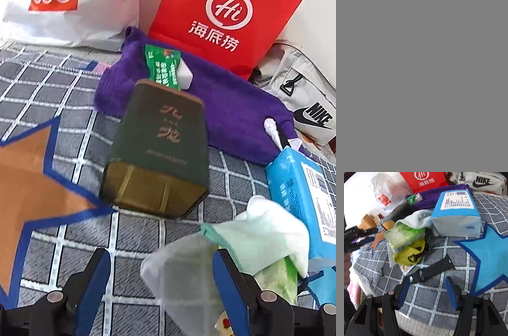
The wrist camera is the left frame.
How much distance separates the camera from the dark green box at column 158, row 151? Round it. From the lens, the dark green box at column 158, row 151 is about 16 centimeters away.
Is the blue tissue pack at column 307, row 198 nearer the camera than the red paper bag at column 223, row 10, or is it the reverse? Between the blue tissue pack at column 307, row 198 and the red paper bag at column 223, row 10, the one more in the foreground is the blue tissue pack.
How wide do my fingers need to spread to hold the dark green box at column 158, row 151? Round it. The dark green box at column 158, row 151 has a width of 8 centimeters.
